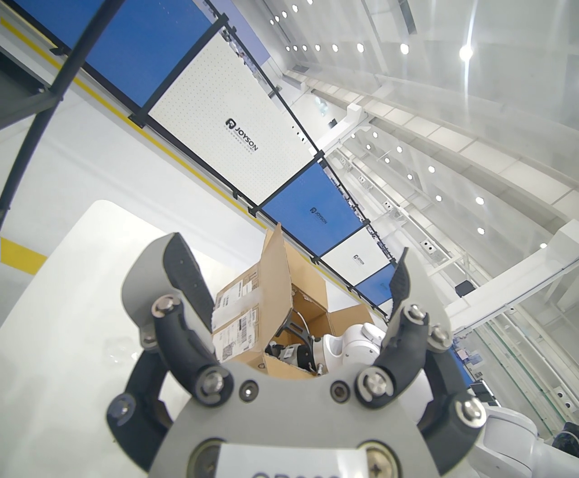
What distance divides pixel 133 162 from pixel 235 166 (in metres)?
1.057

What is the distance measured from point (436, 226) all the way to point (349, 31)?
7167mm

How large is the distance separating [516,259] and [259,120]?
27.748ft

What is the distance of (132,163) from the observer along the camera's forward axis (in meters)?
1.584

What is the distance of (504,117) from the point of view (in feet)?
15.452

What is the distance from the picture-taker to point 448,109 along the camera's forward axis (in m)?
5.828

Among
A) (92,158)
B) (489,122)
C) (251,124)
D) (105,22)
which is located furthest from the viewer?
(489,122)

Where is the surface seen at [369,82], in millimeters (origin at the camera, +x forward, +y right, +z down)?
(7414, 2645, -5568)

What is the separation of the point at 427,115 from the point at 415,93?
76.4cm

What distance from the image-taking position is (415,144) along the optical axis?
7.172 m

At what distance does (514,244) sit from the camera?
19.607 feet

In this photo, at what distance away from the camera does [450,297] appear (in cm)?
680.2

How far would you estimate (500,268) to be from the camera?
6.488 m

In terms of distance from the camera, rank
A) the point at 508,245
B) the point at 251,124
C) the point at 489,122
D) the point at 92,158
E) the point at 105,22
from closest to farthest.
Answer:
the point at 105,22, the point at 92,158, the point at 251,124, the point at 489,122, the point at 508,245

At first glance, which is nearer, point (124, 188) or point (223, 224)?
point (124, 188)

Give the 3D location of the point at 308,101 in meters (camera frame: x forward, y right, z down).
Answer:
(8.265, 0.540, -5.362)

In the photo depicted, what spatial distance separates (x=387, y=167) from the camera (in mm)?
8537

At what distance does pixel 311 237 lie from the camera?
347.6 centimetres

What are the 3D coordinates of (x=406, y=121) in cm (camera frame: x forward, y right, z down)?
(687.8, 365.0, -383.2)

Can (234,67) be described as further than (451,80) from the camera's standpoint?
No

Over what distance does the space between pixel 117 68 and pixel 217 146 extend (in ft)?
3.300

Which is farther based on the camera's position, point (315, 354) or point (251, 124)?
point (251, 124)

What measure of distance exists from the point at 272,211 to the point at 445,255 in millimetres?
6832
